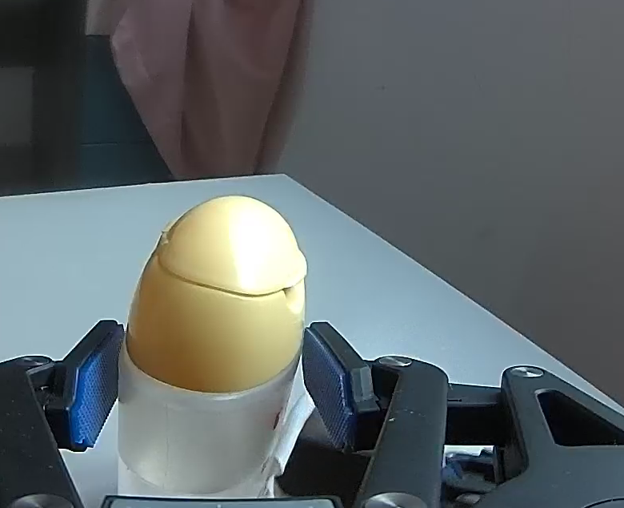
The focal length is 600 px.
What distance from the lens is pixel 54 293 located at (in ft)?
1.141

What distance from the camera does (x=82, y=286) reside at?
36.1 cm

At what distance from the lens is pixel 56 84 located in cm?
127.8

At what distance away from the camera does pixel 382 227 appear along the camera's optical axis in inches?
43.78

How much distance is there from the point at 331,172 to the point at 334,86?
17.2 centimetres

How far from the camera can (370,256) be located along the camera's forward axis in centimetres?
47.5

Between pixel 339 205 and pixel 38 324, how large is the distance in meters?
0.907

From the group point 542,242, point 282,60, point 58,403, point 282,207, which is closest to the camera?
point 58,403

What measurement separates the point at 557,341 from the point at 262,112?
2.524ft

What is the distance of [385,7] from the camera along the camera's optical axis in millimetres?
1016

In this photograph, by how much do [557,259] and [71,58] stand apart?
1.012 metres

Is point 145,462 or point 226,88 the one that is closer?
point 145,462

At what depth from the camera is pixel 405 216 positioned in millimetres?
1063

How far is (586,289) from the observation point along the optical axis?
805 millimetres

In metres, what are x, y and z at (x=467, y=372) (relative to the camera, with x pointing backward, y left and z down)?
(-0.358, -0.096, 0.073)

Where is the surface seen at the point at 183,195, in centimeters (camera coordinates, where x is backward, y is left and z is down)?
(-50.6, 10.9, -4.9)

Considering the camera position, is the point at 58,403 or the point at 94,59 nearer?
the point at 58,403

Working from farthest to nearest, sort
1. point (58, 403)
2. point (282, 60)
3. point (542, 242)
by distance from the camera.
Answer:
point (282, 60) → point (542, 242) → point (58, 403)

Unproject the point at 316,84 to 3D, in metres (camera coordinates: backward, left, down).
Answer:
(-1.190, -0.013, -0.340)

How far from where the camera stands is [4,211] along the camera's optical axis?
1.376 ft

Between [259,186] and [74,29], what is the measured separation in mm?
812

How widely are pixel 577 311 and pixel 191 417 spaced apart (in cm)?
81.2
